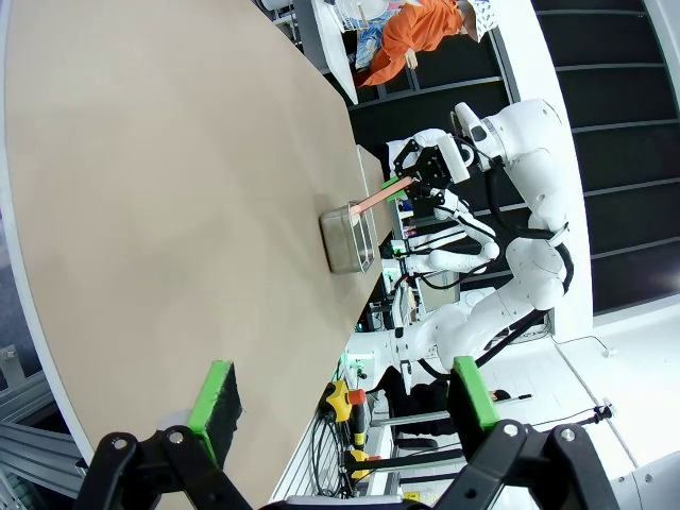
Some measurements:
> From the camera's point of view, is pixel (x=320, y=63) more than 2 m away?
No
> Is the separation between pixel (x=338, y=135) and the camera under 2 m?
Yes
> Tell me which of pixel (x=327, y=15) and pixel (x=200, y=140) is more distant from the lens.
pixel (x=327, y=15)
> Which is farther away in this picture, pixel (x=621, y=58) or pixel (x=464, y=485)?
pixel (x=621, y=58)
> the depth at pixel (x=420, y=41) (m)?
1.83
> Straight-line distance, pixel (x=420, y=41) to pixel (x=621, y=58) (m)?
3.76
